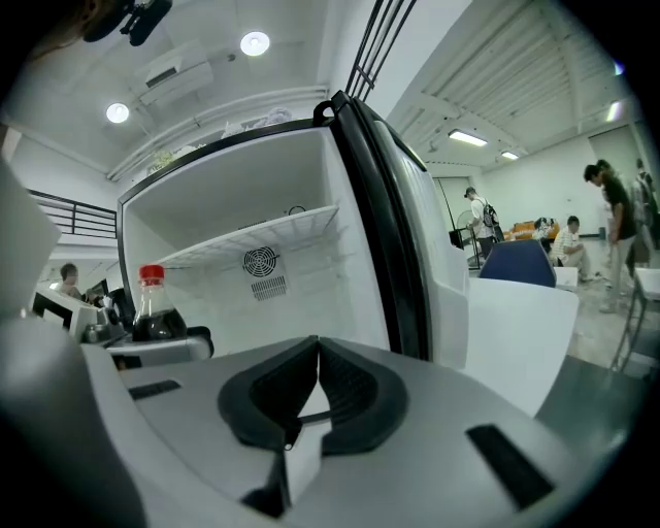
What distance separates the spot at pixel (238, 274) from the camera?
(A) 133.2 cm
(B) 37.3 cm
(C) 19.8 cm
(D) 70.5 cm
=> (B) 37.3 cm
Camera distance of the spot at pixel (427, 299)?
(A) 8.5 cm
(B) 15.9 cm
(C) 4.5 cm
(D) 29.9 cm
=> (B) 15.9 cm
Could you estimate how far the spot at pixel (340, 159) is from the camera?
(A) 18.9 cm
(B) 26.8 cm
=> (A) 18.9 cm
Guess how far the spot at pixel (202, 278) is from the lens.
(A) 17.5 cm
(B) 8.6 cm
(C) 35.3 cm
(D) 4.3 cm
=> (C) 35.3 cm
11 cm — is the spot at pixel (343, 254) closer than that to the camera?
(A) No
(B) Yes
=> (A) No
